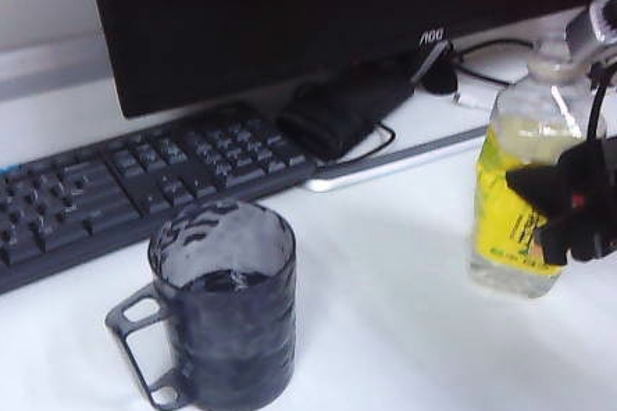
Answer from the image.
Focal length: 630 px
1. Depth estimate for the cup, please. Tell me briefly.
It's 0.381 meters away.
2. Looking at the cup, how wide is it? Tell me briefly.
roughly 0.089 meters
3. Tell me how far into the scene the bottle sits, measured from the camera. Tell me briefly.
Around 0.358 meters.
